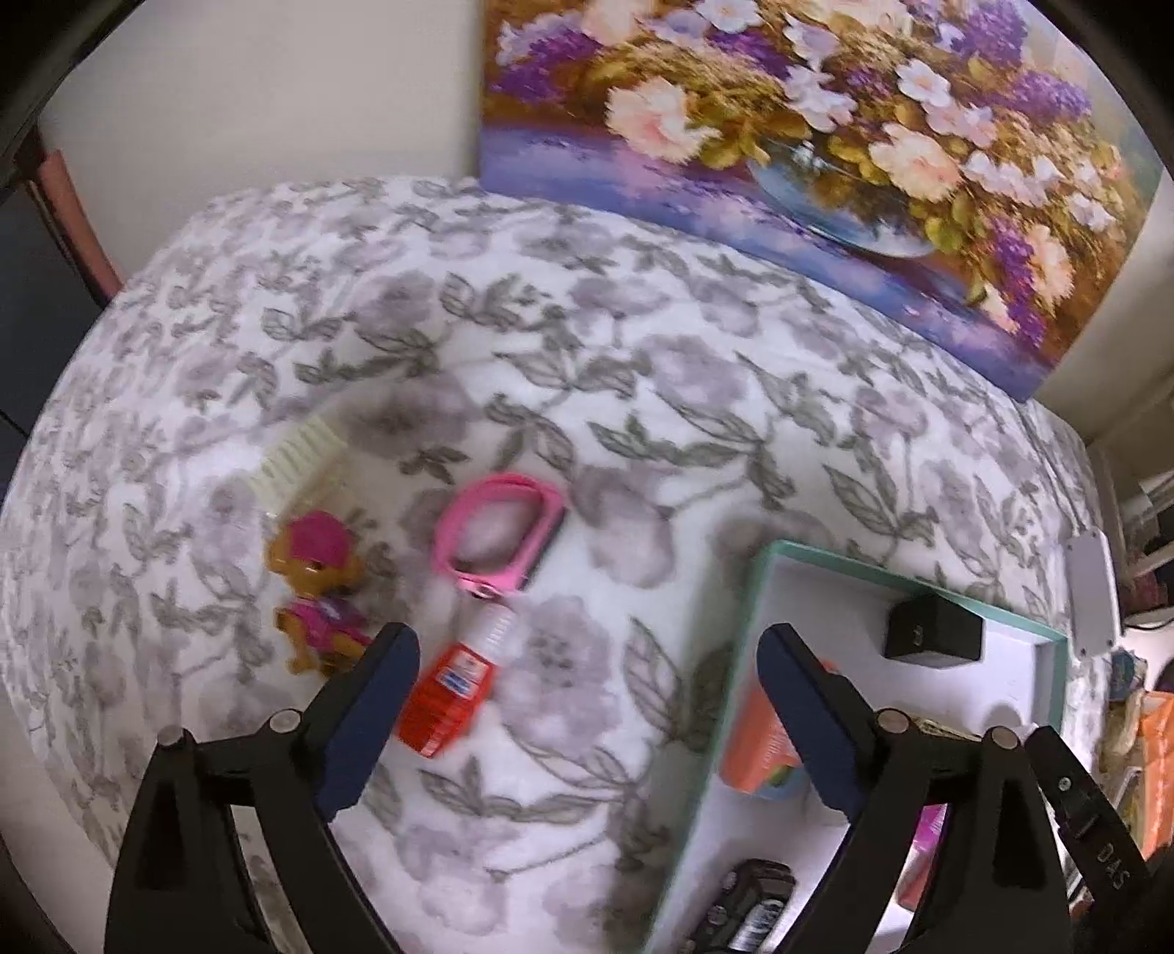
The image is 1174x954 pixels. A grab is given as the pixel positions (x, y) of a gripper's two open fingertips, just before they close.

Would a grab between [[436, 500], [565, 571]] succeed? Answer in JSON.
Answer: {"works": true}

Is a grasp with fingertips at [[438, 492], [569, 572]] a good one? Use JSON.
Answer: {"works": true}

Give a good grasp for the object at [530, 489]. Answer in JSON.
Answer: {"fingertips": [[438, 500], [563, 571]]}

